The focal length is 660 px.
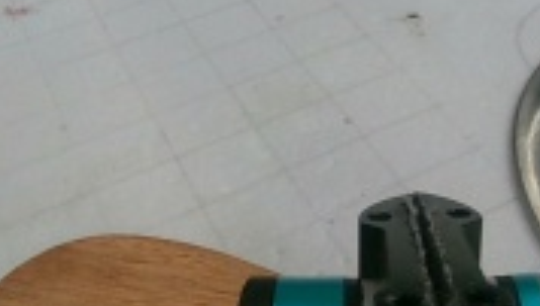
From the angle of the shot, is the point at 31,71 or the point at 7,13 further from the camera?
the point at 7,13

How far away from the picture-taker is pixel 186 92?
0.206 m

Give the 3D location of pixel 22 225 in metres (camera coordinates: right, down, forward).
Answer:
(-0.063, 0.019, 0.176)

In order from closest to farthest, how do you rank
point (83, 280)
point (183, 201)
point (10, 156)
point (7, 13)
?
point (83, 280), point (183, 201), point (10, 156), point (7, 13)

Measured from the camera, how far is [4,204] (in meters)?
0.182

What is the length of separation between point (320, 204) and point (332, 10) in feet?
0.278

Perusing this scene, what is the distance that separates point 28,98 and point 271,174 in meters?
0.084

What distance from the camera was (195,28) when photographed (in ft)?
0.748

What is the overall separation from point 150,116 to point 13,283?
0.066 metres

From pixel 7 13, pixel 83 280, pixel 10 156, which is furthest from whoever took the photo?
pixel 7 13

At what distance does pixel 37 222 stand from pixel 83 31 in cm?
8.3

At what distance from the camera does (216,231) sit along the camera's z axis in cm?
16.6

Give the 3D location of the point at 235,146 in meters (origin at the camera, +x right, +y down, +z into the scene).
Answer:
(-0.009, -0.001, 0.186)

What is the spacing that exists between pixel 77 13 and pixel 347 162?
120 mm

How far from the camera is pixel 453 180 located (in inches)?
6.58

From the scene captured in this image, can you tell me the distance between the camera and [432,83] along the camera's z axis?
195 millimetres

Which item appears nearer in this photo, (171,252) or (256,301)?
(256,301)

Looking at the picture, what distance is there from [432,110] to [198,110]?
68mm

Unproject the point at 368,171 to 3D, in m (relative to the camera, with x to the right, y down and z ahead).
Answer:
(0.026, 0.005, 0.174)

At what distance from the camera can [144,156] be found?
18.9 cm

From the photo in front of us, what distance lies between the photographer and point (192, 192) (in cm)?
17.6

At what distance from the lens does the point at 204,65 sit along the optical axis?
214mm

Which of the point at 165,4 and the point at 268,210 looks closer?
the point at 268,210
